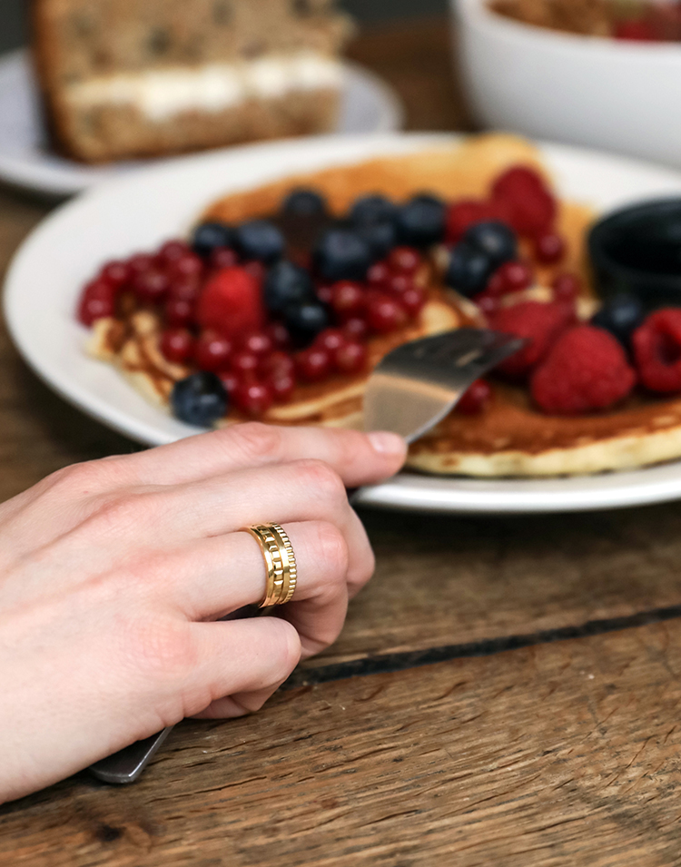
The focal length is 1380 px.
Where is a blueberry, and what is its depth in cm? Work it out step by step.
Position in the image: (342, 255)
Endpoints: (317, 248), (370, 263)
Apparent size = sqrt((370 - 317)^2 + (263 - 248)^2) = 55 px
Real size: about 1.7 cm
Distance from the camera = focal length * real size / apparent size = 1380 * 1.7 / 55 = 42.7 cm
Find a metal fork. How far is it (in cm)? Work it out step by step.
Position in the image: (388, 408)
Endpoints: (104, 779), (475, 329)
Apparent size = sqrt((475 - 104)^2 + (779 - 329)^2) = 583 px
Real size: about 15.2 cm
Distance from the camera = focal length * real size / apparent size = 1380 * 15.2 / 583 = 36.0 cm
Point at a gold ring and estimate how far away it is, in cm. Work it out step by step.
Position in the image: (276, 563)
Endpoints: (269, 524), (283, 604)
Apparent size = sqrt((283 - 269)^2 + (604 - 524)^2) = 81 px
Real size: about 1.8 cm
Distance from the camera = focal length * real size / apparent size = 1380 * 1.8 / 81 = 30.7 cm
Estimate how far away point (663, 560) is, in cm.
36.0
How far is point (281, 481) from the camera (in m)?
0.315
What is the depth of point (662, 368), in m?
0.377
